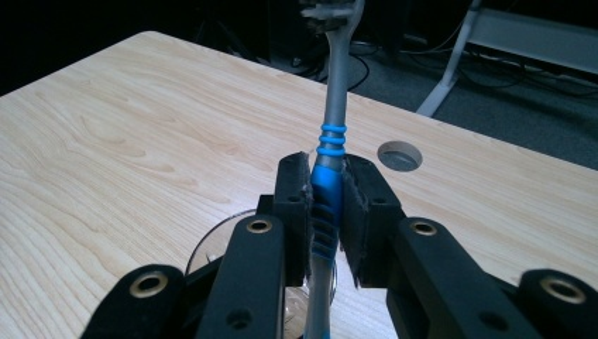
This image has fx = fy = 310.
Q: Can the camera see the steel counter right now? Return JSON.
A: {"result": false}
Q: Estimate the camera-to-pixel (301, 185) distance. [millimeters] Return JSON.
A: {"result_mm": 86}
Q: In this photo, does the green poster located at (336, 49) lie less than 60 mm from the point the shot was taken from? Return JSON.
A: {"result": null}
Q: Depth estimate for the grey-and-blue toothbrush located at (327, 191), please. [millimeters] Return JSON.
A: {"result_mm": 96}
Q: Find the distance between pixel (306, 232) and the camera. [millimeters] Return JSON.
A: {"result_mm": 79}
